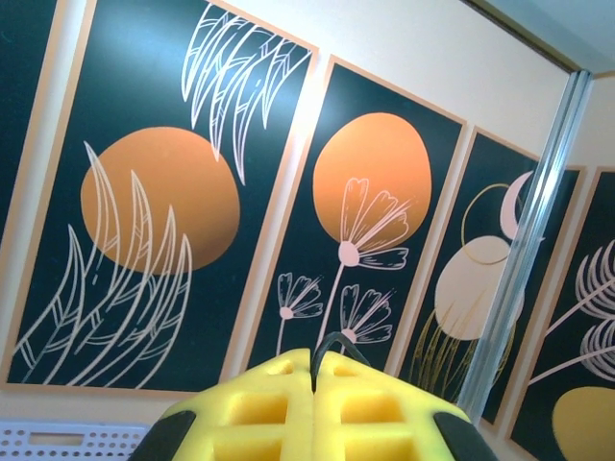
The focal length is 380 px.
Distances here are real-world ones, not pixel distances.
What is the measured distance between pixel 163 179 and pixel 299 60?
0.944ft

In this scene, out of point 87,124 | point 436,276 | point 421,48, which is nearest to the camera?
point 87,124

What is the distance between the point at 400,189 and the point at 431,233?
0.128 meters

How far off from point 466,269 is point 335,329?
0.336m

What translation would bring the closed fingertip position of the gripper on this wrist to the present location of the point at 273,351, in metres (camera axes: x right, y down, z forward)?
(-0.061, 0.185, 0.603)

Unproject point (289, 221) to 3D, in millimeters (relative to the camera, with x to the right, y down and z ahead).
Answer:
(-28, -20, 661)

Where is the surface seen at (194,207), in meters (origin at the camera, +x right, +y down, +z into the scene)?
(-0.174, -0.039, 0.595)

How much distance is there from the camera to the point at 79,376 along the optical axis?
0.575m

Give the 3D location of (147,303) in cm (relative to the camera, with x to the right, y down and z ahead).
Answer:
(-24.9, 11.2, 59.5)

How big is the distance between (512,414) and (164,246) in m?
0.818

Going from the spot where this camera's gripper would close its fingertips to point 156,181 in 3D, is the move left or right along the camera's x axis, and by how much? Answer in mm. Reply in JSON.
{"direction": "left", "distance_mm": 225}

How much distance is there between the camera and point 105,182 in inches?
21.30

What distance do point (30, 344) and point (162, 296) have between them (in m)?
0.190

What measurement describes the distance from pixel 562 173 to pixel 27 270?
3.406 feet

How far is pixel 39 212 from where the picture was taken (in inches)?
20.34

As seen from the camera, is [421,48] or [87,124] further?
[421,48]

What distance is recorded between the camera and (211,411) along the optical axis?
0.065 metres

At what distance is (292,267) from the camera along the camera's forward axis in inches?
26.80

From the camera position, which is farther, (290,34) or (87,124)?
(290,34)

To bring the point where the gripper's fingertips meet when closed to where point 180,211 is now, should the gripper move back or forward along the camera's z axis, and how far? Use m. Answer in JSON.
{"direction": "forward", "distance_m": 0.494}

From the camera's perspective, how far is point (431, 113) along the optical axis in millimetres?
731

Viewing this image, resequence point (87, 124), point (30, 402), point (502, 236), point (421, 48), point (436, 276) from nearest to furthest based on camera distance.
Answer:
point (87, 124), point (30, 402), point (421, 48), point (436, 276), point (502, 236)

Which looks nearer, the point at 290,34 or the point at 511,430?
the point at 290,34

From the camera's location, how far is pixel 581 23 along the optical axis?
0.769 metres

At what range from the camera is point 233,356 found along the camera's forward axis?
668 millimetres

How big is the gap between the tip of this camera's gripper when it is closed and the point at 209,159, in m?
0.539

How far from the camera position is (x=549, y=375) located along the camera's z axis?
789 millimetres
